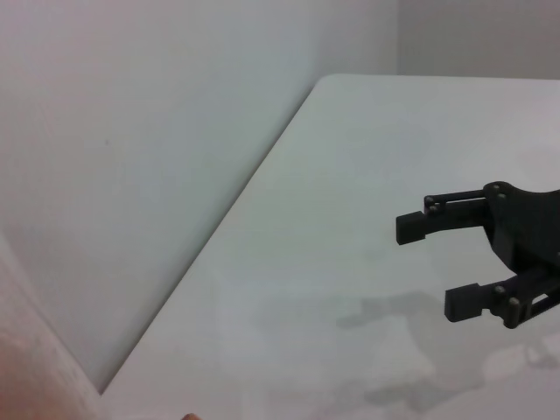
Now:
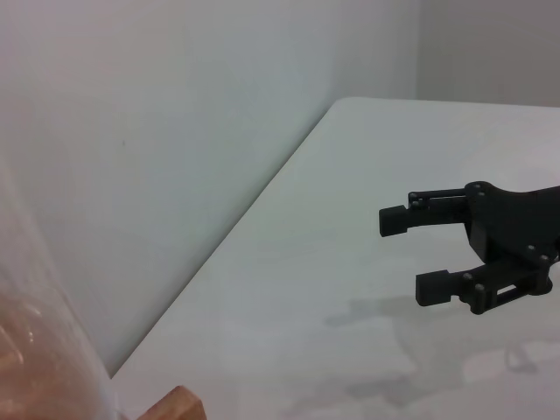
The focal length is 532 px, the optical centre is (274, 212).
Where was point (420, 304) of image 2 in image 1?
[450, 319]
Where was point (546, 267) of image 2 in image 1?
out of view
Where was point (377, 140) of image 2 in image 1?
[370, 126]
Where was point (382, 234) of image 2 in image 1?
[399, 242]
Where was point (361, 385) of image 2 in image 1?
[379, 391]
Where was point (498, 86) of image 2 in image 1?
[482, 58]
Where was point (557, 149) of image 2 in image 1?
[554, 127]
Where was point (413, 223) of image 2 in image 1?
[431, 229]
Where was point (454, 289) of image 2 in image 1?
[486, 303]
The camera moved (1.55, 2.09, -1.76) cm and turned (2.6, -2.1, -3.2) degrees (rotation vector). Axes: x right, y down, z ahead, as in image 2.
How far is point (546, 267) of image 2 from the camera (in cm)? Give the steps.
Same point in image 1: out of view, so can't triangulate
Estimated depth ≈ 24.7 cm
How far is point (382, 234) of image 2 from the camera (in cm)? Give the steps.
Same point in image 1: (399, 242)
Lens distortion: small
Without the rotation = (399, 242) rotated by (-2.6, 2.1, 3.2) degrees = (418, 274)
Parallax in y = 274 - 234 = 40 px
Pixels from centre = 274 - 212 = 62 px
Depth = (focal length × move down - pixels from centre × move ahead) / parallax = (532 × 2.09 - 62 × (-1.76)) / 40 = (1111.88 - (-109.12)) / 40 = 1221 / 40 = 30.5 cm
